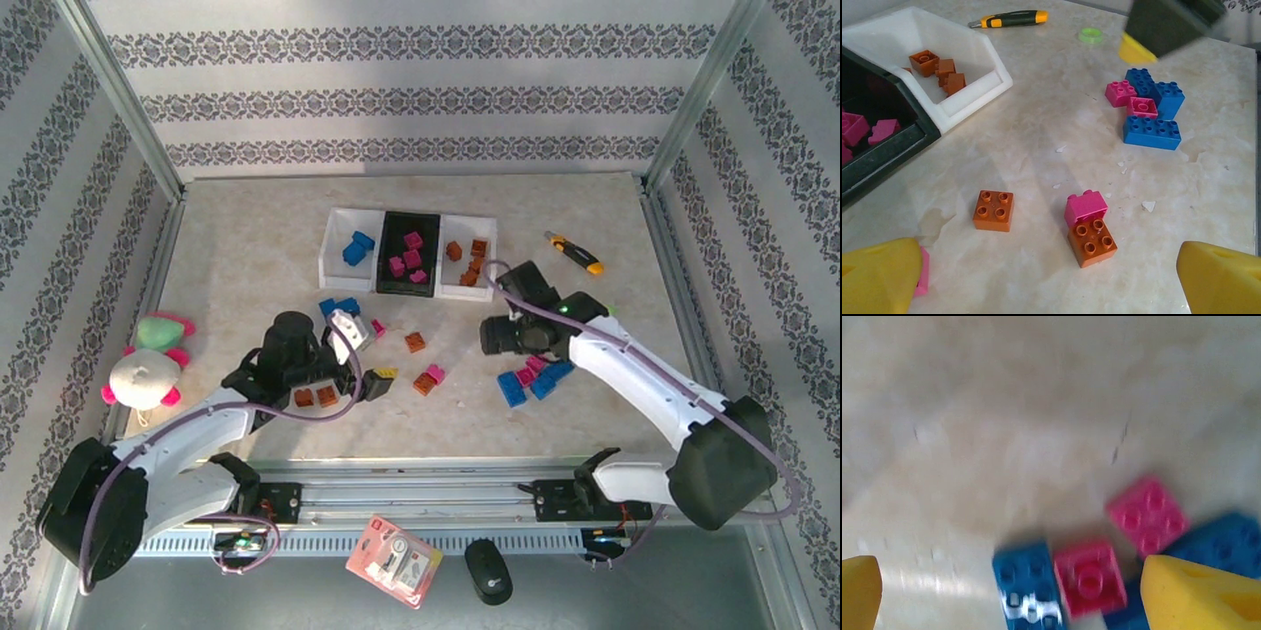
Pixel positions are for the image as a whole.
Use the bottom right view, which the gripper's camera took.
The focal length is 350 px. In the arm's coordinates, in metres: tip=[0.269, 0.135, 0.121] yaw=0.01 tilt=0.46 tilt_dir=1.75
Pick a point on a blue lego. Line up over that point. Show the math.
Blue lego: at (1027, 590)
Spot straight below the gripper: (1026, 500)
Offset right in the image ≈ 0.001 m
Offset up in the image ≈ -0.045 m
Image right, in the arm's axes = (cos(yaw), sin(yaw)) = (cos(0.01), sin(0.01)) = (1.000, 0.010)
Image up, in the arm's axes = (-sin(yaw), cos(yaw)) = (-0.010, 1.000)
Move = offset right · image right + offset up · image up = 0.001 · (1.000, 0.010) + (-0.045) · (-0.010, 1.000) = (0.001, -0.045) m
New position = tip + move = (0.269, 0.135) + (0.001, -0.045) = (0.270, 0.090) m
Distance to move = √(0.001² + (-0.045)²) = 0.045 m
Lined up before moving (within 0.02 m)? 0.045 ≥ 0.02, so no
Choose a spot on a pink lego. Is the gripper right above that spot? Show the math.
Pink lego: at (1089, 577)
Spot straight below the gripper: (1026, 500)
Offset right in the image ≈ 0.034 m
Offset up in the image ≈ -0.038 m
Image right, in the arm's axes = (cos(yaw), sin(yaw)) = (cos(0.01), sin(0.01)) = (1.000, 0.010)
Image up, in the arm's axes = (-sin(yaw), cos(yaw)) = (-0.010, 1.000)
Move = offset right · image right + offset up · image up = 0.034 · (1.000, 0.010) + (-0.038) · (-0.010, 1.000) = (0.034, -0.038) m
New position = tip + move = (0.269, 0.135) + (0.034, -0.038) = (0.303, 0.097) m
Distance to move = √(0.034² + (-0.038)²) = 0.051 m
Lined up (within 0.02 m)? 0.051 ≥ 0.02, so no
